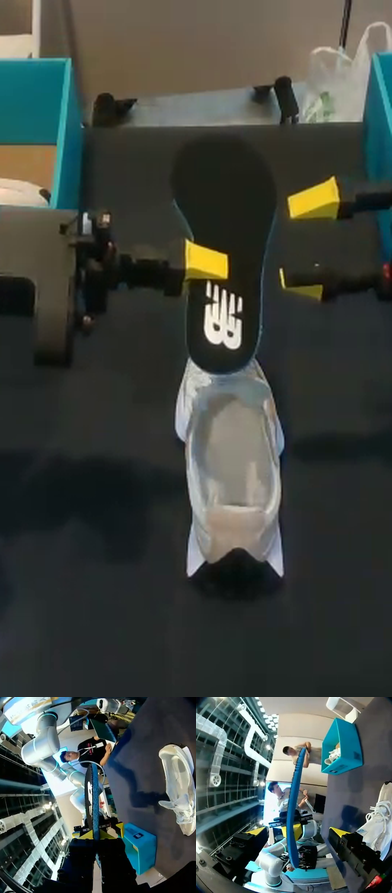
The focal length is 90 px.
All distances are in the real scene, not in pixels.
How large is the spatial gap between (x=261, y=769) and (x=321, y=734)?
5.259 meters

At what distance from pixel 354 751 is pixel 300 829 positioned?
0.430m

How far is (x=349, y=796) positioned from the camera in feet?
1.473

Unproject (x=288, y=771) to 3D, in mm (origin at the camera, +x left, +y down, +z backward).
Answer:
(126, -559, -2031)

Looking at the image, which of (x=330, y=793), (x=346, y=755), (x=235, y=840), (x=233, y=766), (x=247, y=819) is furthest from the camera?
(x=247, y=819)

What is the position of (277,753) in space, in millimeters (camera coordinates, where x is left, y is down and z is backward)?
(462, -1126, -2143)

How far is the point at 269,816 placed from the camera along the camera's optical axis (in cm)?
189.4

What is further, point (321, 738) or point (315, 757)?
point (321, 738)

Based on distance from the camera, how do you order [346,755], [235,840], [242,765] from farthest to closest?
1. [242,765]
2. [346,755]
3. [235,840]

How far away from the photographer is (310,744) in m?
1.416

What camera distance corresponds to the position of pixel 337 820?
0.573 meters

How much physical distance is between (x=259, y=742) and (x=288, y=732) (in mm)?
4130

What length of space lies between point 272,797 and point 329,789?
4.498ft

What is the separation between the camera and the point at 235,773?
13.197 ft

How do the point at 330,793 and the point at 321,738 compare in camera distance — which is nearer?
the point at 330,793

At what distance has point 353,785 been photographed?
0.405m

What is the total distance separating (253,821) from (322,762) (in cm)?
662.6

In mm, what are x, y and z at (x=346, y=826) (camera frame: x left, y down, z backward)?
(-319, 194, -433)

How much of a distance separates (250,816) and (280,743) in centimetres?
556.0

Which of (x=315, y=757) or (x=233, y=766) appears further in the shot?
(x=233, y=766)

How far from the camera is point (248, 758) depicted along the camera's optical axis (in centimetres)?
468.7

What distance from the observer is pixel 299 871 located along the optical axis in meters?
1.660

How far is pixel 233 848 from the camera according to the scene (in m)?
0.053
